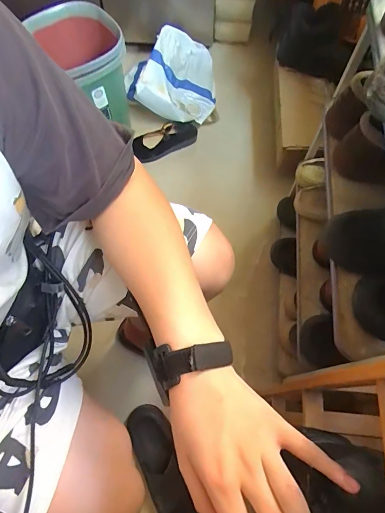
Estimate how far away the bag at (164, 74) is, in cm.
108.5
